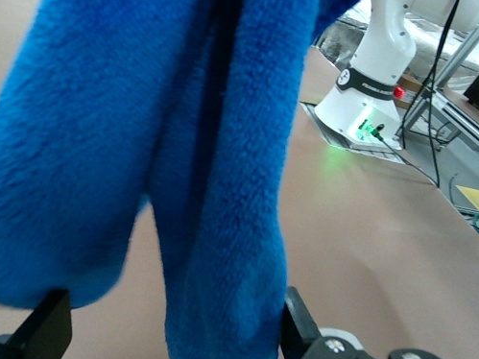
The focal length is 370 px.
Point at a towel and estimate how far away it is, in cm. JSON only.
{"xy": [152, 84], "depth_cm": 11.3}
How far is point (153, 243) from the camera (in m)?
0.450
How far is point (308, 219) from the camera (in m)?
0.586
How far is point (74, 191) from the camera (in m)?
0.119
